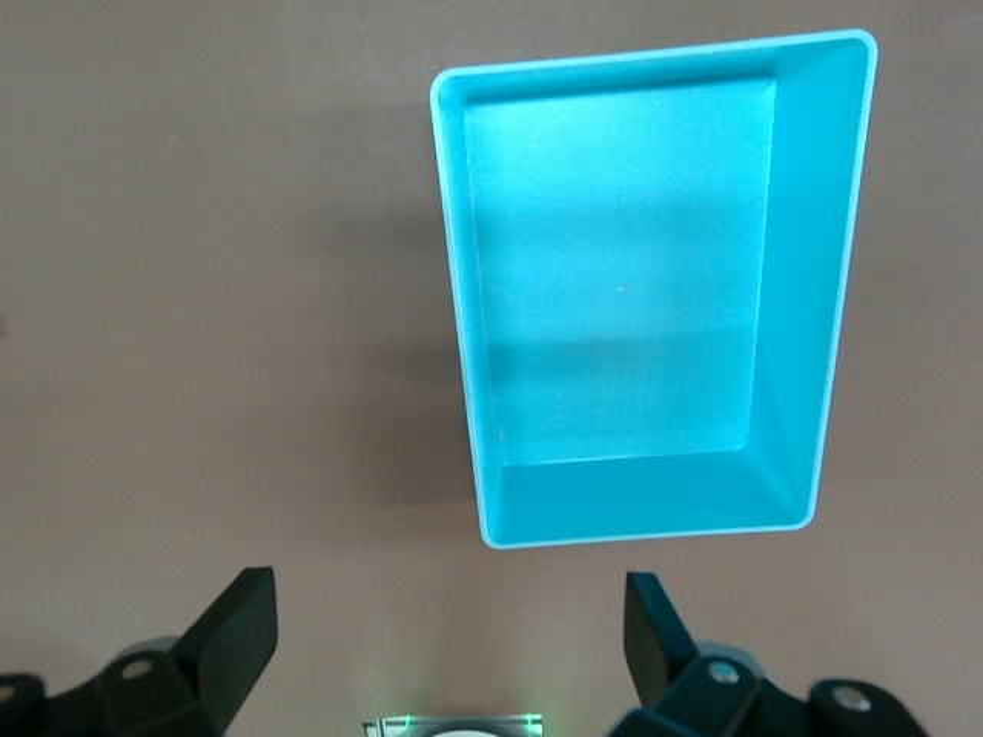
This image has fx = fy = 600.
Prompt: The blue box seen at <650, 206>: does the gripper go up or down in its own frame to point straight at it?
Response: Move up.

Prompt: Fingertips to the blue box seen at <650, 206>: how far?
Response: 35.7 cm from the fingertips.

